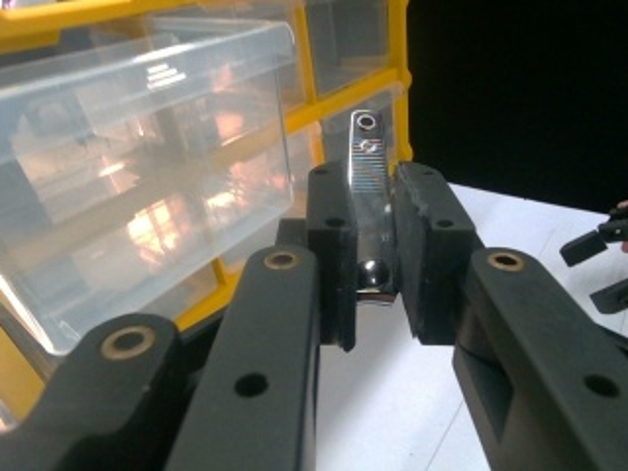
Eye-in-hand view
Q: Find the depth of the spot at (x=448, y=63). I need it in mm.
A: 1139 millimetres
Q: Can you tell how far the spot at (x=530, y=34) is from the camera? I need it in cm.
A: 98.8 centimetres
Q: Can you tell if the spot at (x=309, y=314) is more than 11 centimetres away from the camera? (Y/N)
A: N
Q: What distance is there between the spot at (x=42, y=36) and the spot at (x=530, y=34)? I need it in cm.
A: 110.0 centimetres
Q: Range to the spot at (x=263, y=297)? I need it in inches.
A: 2.8 inches
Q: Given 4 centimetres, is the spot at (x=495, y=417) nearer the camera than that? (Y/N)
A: N
